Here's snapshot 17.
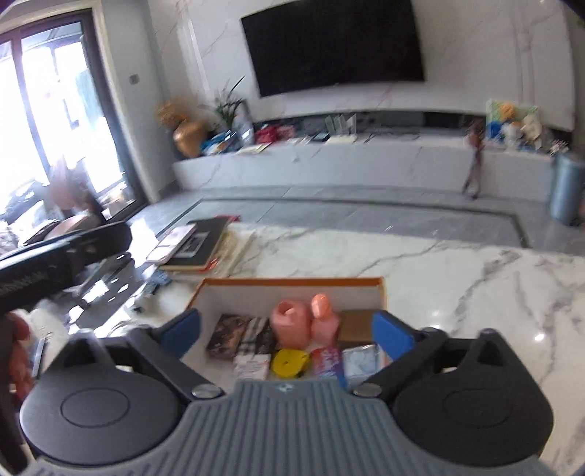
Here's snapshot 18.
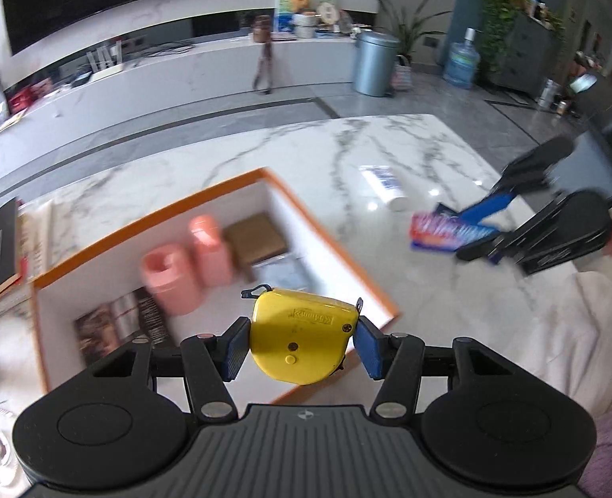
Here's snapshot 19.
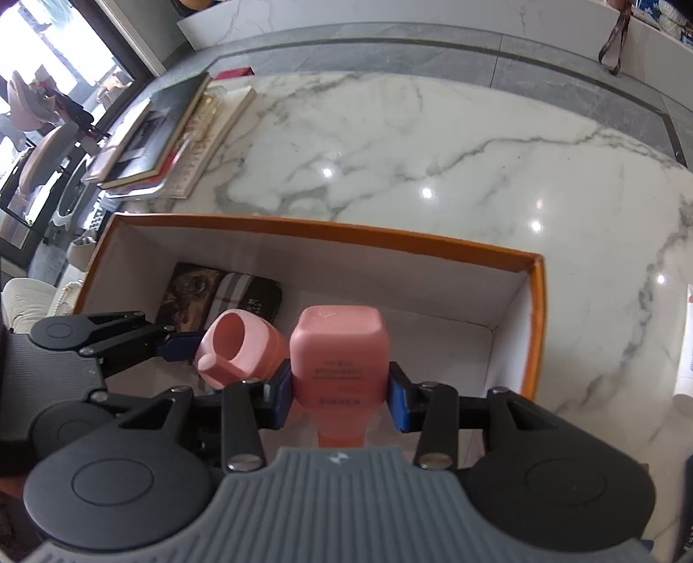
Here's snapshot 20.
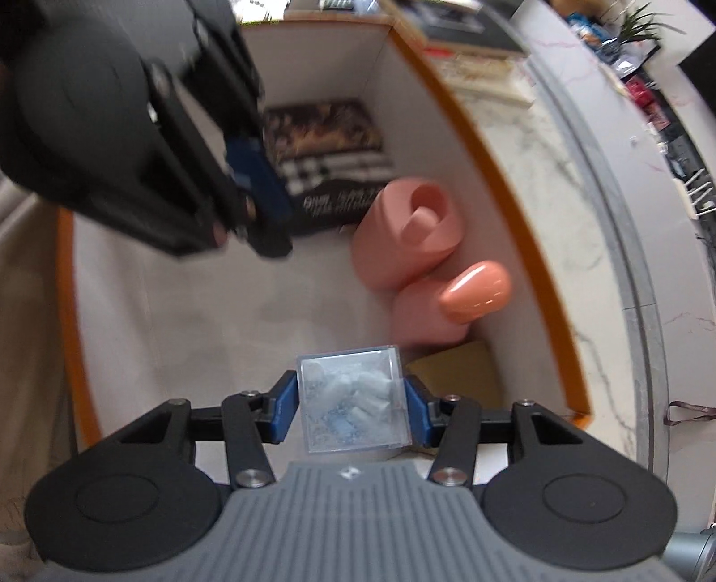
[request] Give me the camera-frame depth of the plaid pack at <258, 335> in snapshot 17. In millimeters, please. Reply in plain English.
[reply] The plaid pack at <258, 335> in snapshot 17 appears at a camera distance of 451 mm.
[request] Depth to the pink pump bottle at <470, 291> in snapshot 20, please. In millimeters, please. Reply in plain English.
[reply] The camera's distance to the pink pump bottle at <470, 291> in snapshot 20 comes out to 154 mm.
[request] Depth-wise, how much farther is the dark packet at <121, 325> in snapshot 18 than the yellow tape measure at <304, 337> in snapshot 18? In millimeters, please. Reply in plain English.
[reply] From the camera, the dark packet at <121, 325> in snapshot 18 is more distant than the yellow tape measure at <304, 337> in snapshot 18 by 168 mm.
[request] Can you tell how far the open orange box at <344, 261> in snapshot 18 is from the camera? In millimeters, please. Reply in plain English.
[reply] The camera's distance to the open orange box at <344, 261> in snapshot 18 comes out to 247 mm.
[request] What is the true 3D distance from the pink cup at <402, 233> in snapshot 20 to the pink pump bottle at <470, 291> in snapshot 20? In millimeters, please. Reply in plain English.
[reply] In the real scene, the pink cup at <402, 233> in snapshot 20 and the pink pump bottle at <470, 291> in snapshot 20 are separated by 53 mm, point to point.
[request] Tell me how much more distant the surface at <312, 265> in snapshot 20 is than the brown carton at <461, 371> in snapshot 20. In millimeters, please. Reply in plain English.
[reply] From the camera, the surface at <312, 265> in snapshot 20 is more distant than the brown carton at <461, 371> in snapshot 20 by 52 mm.
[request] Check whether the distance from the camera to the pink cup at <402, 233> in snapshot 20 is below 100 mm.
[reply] No.
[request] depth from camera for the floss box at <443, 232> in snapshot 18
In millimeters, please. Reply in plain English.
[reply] The camera sees the floss box at <443, 232> in snapshot 18 at a depth of 254 mm.
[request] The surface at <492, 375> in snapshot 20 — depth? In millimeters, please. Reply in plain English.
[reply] Along the camera's viewing axis, the surface at <492, 375> in snapshot 20 is 198 mm out.
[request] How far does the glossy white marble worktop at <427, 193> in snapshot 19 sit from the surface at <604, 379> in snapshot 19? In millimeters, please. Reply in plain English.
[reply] A straight line from the surface at <604, 379> in snapshot 19 to the glossy white marble worktop at <427, 193> in snapshot 19 would be 221 mm long.
